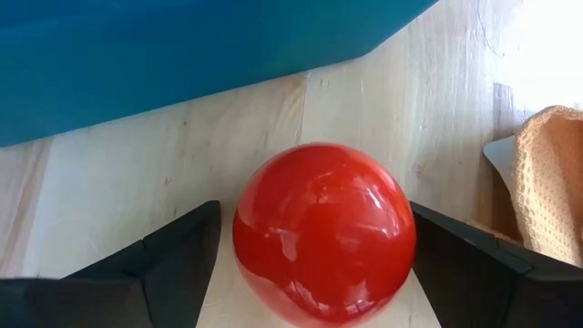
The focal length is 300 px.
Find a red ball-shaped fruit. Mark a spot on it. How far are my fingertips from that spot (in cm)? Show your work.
Where the fingertips would meet: pixel (318, 214), depth ≈ 10.9 cm
Red ball-shaped fruit: pixel (322, 233), depth ≈ 7.4 cm
Ahead = object depth - fingertip depth = 7.4 - 10.9 = -3.5 cm
Right of the fingertips ≈ -0.2 cm
Down from the fingertips ≈ -0.1 cm
Total distance = sqrt(ahead^2 + right^2 + down^2) = sqrt((-3.5)^2 + (-0.2)^2 + (-0.1)^2) = 3.5 cm
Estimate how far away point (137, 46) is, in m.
0.06
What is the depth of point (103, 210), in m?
0.10
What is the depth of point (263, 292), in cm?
8.2
